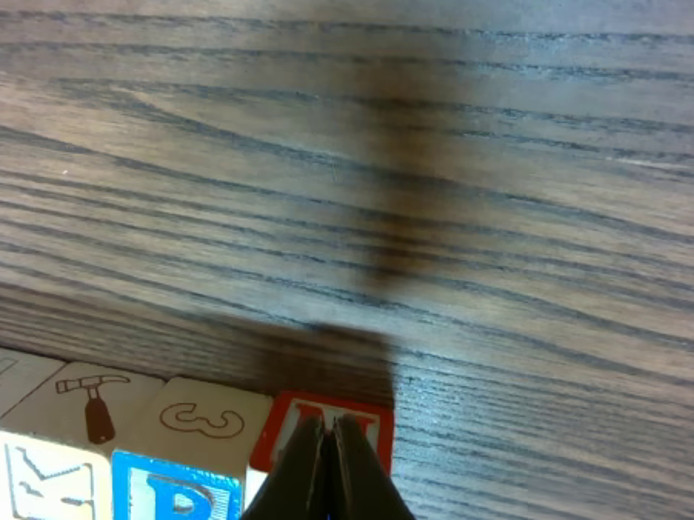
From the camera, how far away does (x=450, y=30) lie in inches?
3.89

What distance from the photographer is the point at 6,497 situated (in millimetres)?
113

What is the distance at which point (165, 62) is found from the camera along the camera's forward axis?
107mm

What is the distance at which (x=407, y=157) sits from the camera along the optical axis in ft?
0.35

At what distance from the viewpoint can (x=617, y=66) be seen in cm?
9.8

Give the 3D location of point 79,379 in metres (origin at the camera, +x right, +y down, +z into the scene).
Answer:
(-0.071, 0.031, 0.128)

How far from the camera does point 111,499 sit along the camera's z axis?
0.362 ft

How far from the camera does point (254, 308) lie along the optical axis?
12.4cm

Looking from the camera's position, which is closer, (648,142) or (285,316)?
(648,142)

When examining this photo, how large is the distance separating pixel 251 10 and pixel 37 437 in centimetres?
10.4

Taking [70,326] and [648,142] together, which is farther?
[70,326]

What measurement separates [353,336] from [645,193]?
7.1cm

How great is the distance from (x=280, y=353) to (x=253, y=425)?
1.9 centimetres

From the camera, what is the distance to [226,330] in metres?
0.13

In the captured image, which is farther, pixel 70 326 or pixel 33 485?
pixel 70 326

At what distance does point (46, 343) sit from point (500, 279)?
121mm

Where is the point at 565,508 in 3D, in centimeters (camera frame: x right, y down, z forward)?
(5.7, 6.5, 13.3)

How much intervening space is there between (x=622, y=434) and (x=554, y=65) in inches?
3.48

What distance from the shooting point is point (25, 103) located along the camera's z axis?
0.372ft

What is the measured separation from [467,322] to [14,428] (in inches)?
4.18

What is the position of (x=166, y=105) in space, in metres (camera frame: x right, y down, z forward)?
(-0.040, -0.035, 0.110)
